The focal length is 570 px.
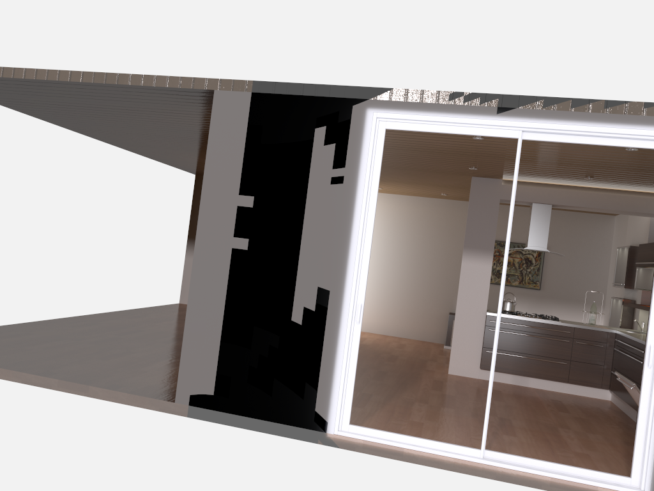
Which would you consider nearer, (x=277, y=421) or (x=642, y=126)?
(x=642, y=126)

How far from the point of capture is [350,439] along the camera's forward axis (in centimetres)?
449

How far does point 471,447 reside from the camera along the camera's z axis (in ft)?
15.2

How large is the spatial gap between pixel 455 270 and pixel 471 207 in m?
3.08

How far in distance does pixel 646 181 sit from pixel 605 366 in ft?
7.74

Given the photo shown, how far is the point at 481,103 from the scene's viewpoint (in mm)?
4366

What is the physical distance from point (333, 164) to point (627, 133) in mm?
2195

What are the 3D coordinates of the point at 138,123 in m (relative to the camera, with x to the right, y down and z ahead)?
(-2.28, -1.48, 6.83)

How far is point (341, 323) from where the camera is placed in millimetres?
4545

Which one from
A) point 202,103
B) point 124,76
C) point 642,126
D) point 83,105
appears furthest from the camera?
point 83,105

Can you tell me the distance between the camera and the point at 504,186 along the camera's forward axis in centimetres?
762

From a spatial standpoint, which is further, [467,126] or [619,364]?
[619,364]

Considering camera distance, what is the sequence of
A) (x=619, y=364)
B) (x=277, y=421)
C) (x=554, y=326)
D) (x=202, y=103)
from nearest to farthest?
(x=277, y=421), (x=202, y=103), (x=619, y=364), (x=554, y=326)

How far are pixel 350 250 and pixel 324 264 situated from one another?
0.25m

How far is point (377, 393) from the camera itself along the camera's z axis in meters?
6.07

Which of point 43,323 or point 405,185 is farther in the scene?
point 405,185

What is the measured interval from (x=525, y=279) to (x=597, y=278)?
1.22 meters

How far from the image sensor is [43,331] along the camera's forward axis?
7166 mm

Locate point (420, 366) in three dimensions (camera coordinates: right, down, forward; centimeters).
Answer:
(133, 171, 803)

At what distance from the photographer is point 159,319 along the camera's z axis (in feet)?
30.4

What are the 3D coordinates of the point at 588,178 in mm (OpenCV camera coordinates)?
(3138, -801, 6795)

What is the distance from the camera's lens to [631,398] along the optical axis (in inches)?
248

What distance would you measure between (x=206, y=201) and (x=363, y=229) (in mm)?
1380
